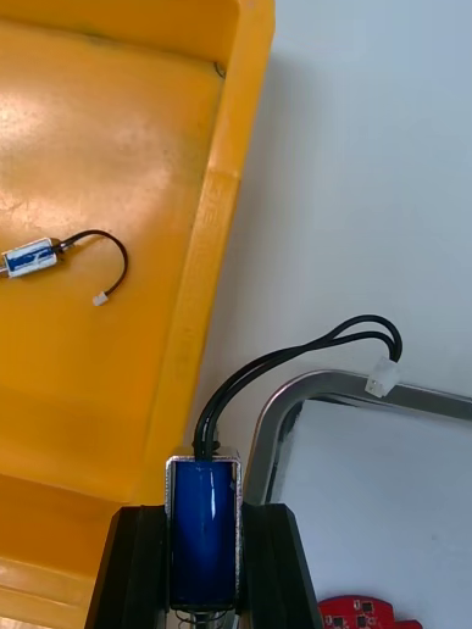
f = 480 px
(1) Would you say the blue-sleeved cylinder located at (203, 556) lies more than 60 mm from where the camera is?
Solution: yes
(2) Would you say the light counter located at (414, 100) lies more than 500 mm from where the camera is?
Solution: no
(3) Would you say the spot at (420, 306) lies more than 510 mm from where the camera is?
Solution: no
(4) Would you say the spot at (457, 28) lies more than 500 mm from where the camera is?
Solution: no
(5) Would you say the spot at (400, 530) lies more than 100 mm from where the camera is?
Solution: yes
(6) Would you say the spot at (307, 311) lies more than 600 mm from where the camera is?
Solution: no
